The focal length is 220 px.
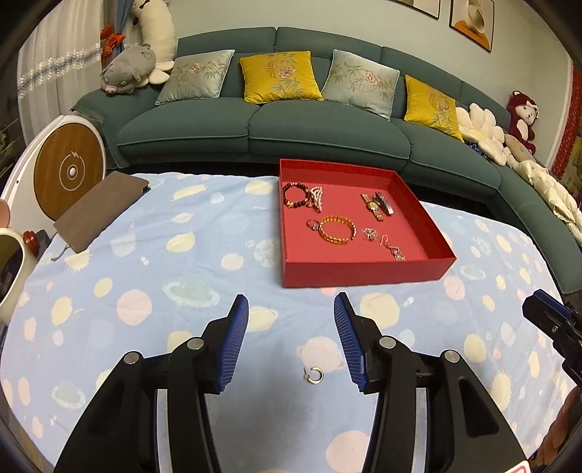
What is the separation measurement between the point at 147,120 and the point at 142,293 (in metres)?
1.002

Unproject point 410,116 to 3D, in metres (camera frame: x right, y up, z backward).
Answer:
(0.688, 0.748, -1.033)

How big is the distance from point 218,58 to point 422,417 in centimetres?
158.7

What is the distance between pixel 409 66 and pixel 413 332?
1.662 metres

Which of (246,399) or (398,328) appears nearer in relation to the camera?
(246,399)

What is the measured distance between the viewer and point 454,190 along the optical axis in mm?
936

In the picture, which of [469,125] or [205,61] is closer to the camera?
[205,61]

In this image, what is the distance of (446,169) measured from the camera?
845mm

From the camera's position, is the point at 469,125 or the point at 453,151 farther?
the point at 469,125

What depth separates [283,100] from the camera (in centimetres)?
99.0

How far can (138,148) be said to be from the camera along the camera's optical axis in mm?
821

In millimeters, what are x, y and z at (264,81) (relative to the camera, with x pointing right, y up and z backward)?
(-146, 857, -954)

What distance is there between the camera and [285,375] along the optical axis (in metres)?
0.193

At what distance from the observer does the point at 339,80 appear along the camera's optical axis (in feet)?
3.286

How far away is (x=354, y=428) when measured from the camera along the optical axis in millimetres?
155

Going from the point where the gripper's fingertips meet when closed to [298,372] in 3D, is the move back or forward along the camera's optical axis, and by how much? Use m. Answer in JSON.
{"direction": "forward", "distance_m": 0.066}

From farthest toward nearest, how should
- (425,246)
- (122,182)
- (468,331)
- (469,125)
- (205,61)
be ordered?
(469,125)
(205,61)
(122,182)
(425,246)
(468,331)

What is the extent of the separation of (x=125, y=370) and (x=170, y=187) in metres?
0.411

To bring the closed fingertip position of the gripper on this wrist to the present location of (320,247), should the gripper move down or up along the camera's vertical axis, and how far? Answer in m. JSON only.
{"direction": "up", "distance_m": 0.030}

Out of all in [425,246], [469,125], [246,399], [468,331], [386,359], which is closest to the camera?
[386,359]

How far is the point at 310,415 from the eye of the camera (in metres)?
0.166

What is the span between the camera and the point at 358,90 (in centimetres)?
99.1

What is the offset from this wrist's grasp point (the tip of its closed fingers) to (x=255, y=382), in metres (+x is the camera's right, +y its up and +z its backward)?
(-0.035, -0.097, -0.054)

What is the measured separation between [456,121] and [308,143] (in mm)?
1064

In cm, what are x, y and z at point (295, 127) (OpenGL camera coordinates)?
(1.4, 46.6, -81.7)

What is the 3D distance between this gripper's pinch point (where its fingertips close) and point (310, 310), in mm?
125

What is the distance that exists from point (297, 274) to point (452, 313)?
0.231m
